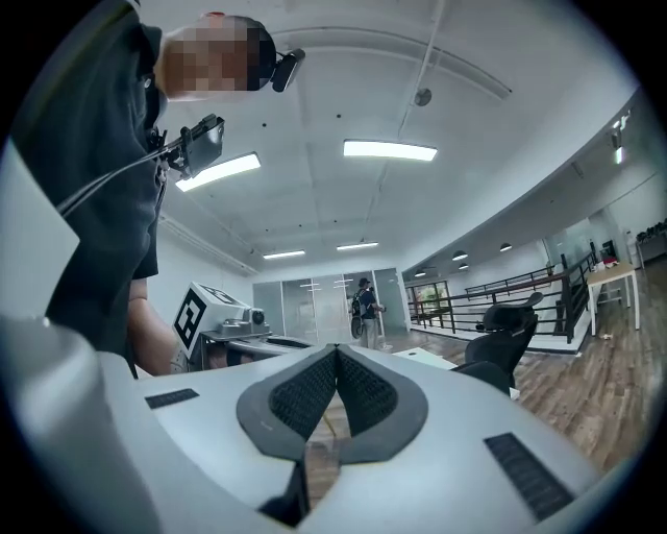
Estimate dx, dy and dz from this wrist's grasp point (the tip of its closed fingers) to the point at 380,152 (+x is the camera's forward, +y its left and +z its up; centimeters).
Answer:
(144.3, -51.0, 136.1)

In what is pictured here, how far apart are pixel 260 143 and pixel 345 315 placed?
4.828m

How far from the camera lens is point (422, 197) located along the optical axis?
3.581 m

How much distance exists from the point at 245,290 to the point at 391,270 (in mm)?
4994

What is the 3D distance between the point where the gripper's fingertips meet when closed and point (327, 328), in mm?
5091

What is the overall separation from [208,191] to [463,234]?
521.3cm

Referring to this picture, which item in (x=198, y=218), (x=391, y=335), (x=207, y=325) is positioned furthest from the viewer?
(x=391, y=335)

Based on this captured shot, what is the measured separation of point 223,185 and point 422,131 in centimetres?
371.8

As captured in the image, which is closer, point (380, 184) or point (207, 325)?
point (207, 325)

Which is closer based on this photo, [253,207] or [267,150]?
[267,150]

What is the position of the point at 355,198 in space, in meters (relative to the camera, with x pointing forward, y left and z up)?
(3.603, -0.451, 1.629)

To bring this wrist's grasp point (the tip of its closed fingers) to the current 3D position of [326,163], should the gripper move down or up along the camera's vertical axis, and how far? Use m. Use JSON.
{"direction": "up", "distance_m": 1.914}

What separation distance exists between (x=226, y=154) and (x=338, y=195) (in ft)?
7.782

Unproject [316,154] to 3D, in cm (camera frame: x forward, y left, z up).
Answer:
(234.4, 35.6, 189.9)

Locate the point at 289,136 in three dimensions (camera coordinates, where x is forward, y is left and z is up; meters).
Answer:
(1.920, 0.724, 1.964)

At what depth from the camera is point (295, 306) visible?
16.271 ft

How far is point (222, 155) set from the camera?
6.293ft

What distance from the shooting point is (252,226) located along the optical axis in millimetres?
4032

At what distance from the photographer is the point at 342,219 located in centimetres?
441.1

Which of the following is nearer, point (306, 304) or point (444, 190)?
point (444, 190)

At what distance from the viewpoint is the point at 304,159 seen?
239.3 cm

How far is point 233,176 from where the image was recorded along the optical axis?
2.402 m

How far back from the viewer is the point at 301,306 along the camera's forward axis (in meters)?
4.966

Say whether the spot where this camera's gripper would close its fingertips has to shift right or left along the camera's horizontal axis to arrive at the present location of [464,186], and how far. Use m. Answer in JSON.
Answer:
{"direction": "right", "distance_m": 2.428}

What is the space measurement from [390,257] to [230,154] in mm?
5264

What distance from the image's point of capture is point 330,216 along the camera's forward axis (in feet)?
13.783

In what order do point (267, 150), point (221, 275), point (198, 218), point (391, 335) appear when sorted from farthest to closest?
1. point (391, 335)
2. point (221, 275)
3. point (198, 218)
4. point (267, 150)
